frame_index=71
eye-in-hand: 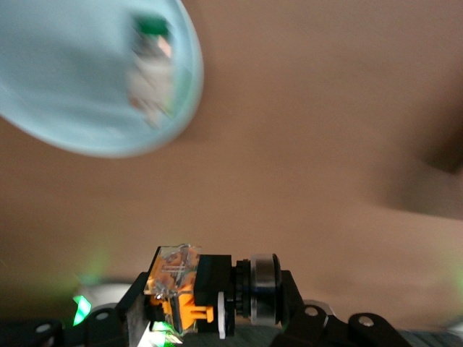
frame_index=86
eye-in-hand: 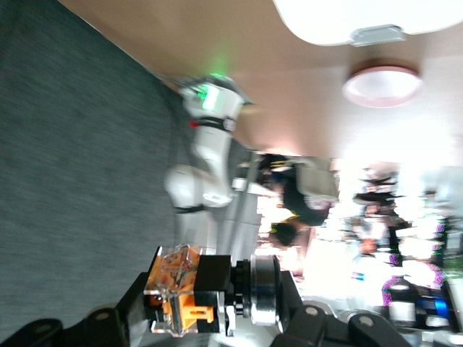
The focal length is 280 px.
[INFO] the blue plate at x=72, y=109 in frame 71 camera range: 25.8 centimeters
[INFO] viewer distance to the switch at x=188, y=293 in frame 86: 12.7 centimeters
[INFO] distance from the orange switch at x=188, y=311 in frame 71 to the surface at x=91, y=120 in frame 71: 21.4 centimeters
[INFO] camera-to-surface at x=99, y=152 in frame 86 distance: 87.2 centimeters
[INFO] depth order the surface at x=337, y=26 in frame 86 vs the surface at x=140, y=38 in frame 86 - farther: The surface at x=140, y=38 in frame 86
